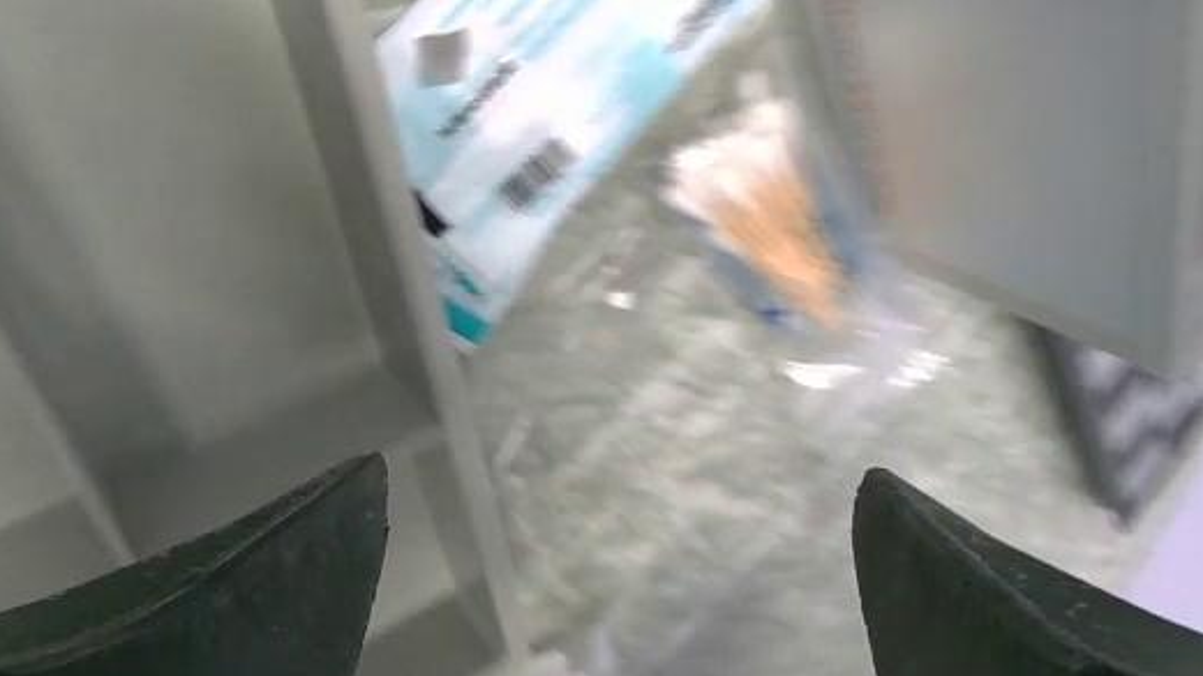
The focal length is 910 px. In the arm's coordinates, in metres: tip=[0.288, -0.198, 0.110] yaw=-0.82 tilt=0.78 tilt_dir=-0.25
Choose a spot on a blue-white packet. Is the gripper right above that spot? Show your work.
Blue-white packet: pixel (571, 86)
Spot straight below the gripper: (443, 347)
Gap right in the image ≈ 0.049 m
Gap up in the image ≈ 0.044 m
Image right, in the arm's axes = (cos(yaw), sin(yaw)) = (cos(-0.82), sin(-0.82)) = (0.682, -0.731)
Image up, in the arm's axes = (-sin(yaw), cos(yaw)) = (0.731, 0.682)
Move = gap right × image right + gap up × image up = 0.049 × (0.682, -0.731) + 0.044 × (0.731, 0.682) = (0.066, -0.006) m
New position = tip + move = (0.288, -0.198) + (0.066, -0.006) = (0.354, -0.204) m
Distance to move = √(0.066² + (-0.006)²) = 0.066 m
Lined up (within 0.02 m)? 0.066 ≥ 0.02, so no
